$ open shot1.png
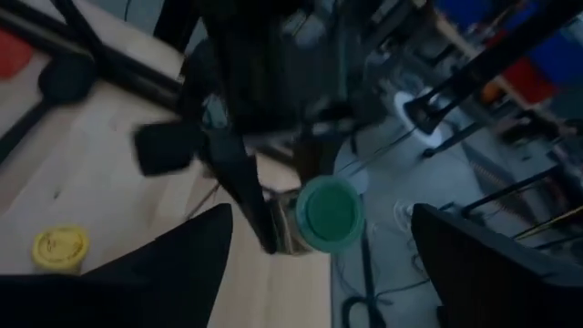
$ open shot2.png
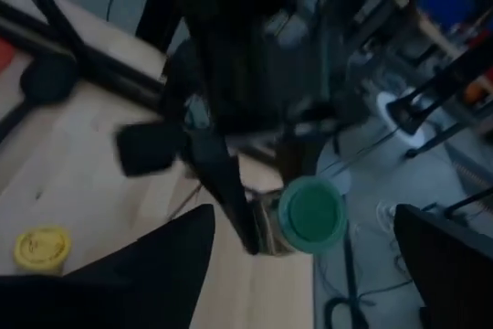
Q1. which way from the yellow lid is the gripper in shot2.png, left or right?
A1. right

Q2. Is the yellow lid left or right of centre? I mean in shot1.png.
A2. left

